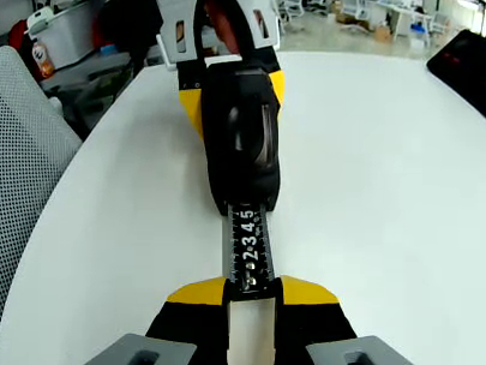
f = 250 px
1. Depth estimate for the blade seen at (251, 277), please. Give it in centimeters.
11.6 cm.
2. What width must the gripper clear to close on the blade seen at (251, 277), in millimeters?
21 mm.
